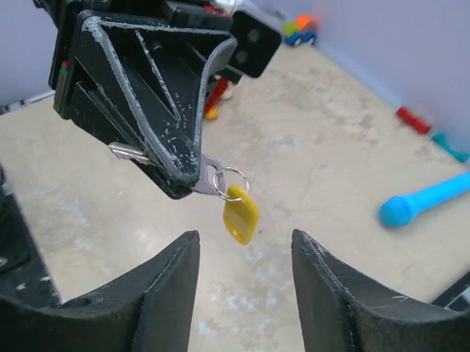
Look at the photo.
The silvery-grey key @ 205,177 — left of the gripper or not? Yes.
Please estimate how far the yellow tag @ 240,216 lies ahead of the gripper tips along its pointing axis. Approximately 2.5 cm.
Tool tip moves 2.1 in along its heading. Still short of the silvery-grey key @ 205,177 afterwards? No.
